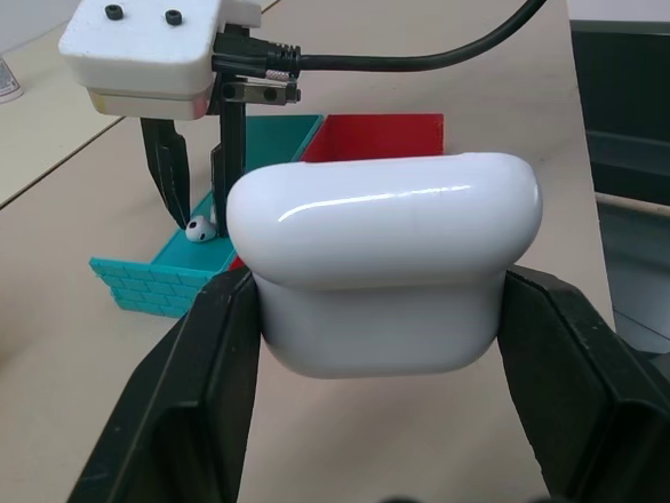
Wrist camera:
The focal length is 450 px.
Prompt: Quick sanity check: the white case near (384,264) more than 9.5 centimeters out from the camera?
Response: No.

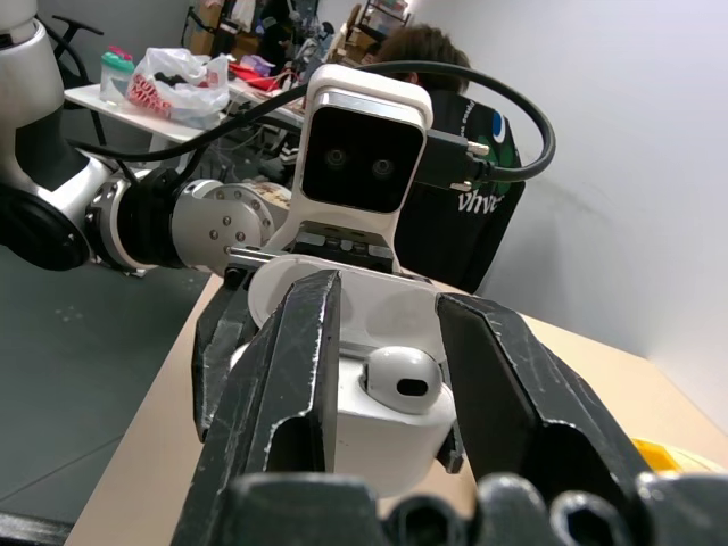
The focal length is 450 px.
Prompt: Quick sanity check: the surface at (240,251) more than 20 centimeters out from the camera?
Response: No.

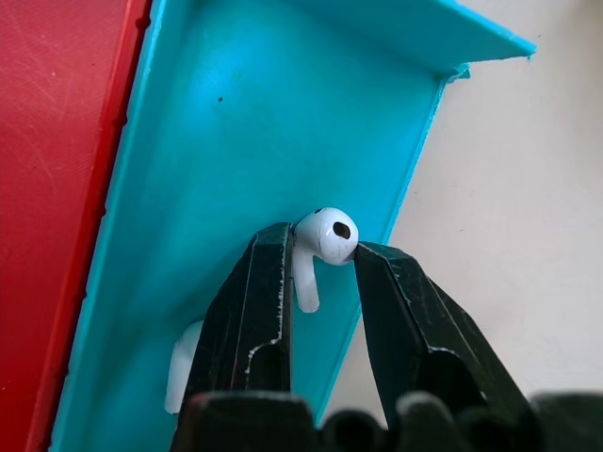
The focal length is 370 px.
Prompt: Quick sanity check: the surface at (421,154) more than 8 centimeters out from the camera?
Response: Yes.

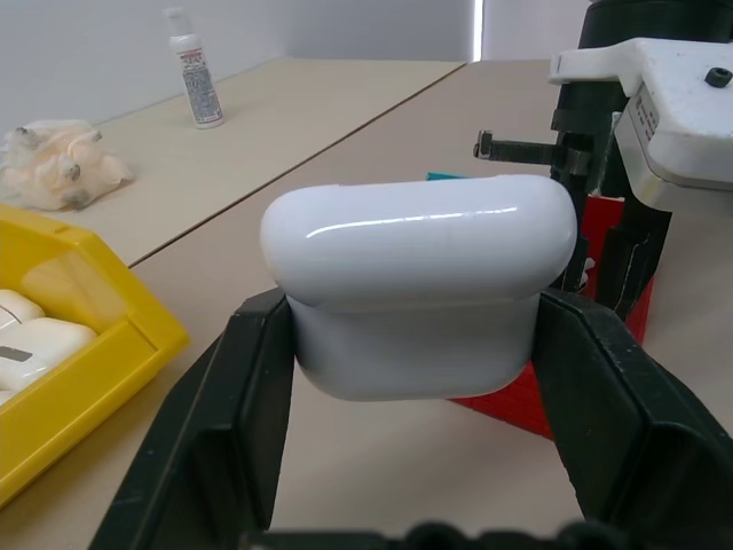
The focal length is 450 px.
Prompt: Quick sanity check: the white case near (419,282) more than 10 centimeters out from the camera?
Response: No.

